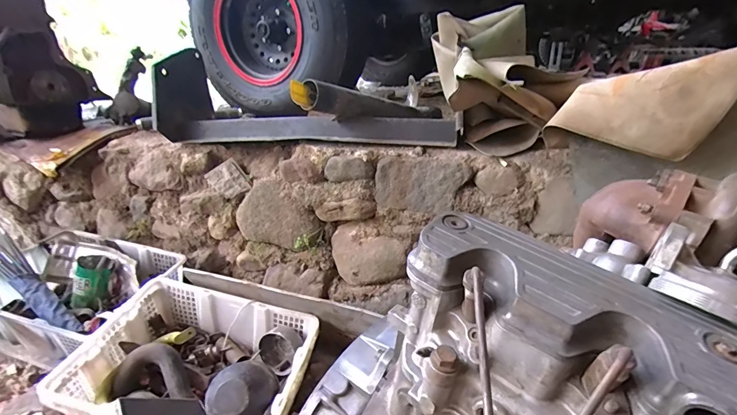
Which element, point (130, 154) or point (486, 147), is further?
point (130, 154)

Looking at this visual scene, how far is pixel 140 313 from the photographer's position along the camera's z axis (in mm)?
988

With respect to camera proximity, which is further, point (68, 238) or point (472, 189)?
point (68, 238)

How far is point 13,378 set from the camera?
1.010 metres

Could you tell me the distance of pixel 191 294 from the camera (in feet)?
3.282

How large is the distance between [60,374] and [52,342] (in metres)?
0.251

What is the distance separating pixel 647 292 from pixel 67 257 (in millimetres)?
1501

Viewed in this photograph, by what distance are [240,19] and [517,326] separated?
5.311ft

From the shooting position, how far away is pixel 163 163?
1.209 meters

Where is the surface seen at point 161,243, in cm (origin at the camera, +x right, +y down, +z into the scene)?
(-69.3, 11.9, 125.6)

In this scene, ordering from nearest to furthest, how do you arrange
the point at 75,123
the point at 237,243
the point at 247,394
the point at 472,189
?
the point at 247,394
the point at 472,189
the point at 237,243
the point at 75,123

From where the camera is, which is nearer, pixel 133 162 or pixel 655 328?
pixel 655 328

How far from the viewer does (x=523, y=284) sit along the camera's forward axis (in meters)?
0.313

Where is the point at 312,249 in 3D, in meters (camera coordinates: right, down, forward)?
(-0.163, 0.122, 1.090)

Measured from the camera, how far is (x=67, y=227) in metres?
1.311

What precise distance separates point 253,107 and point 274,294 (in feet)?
2.926

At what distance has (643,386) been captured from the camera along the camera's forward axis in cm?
27.3

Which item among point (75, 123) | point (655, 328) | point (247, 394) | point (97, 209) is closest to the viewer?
point (655, 328)

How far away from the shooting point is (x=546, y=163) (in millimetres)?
892

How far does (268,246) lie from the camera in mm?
1130

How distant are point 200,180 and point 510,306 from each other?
3.555 ft

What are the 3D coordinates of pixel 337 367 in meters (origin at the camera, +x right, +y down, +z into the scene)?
(-0.043, 0.226, 0.525)

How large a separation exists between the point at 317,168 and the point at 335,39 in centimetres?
58.0
